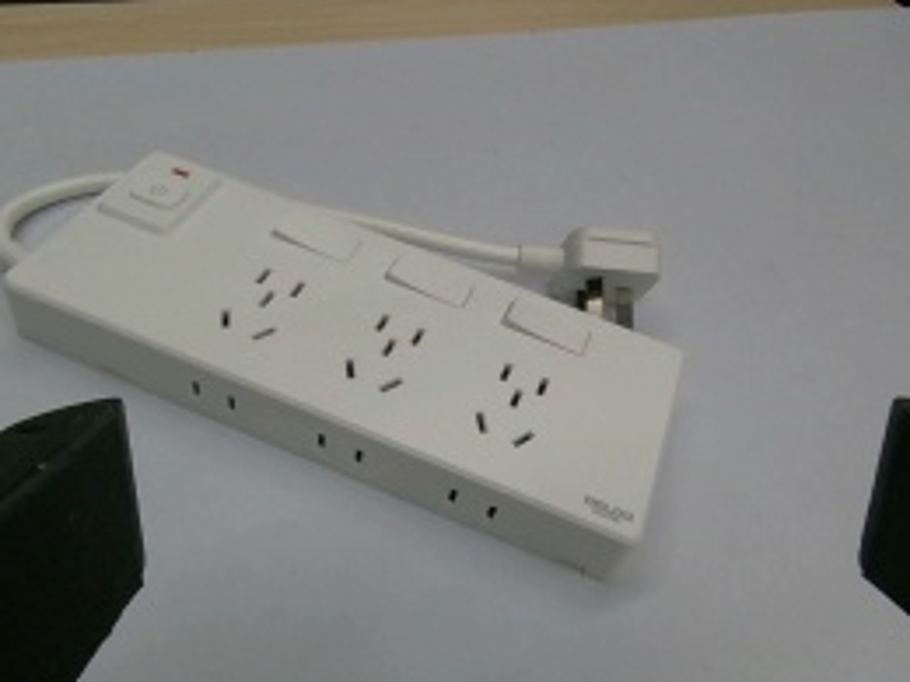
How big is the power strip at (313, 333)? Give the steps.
Physical size ≈ 21.2 cm
Edges: (56, 230), (657, 471)
Apparent size = √((657 − 56)² + (471 − 230)²) = 648 px
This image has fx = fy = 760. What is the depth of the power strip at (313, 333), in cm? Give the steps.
Distance from the camera = focal length × physical size ÷ apparent size = 760 × 21.2 ÷ 648 = 24.9 cm
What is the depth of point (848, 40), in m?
0.520
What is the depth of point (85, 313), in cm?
23.5
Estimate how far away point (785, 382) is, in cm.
29.7
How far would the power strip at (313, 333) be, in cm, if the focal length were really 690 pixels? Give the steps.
Distance from the camera = focal length × physical size ÷ apparent size = 690 × 21.2 ÷ 648 = 22.6 cm
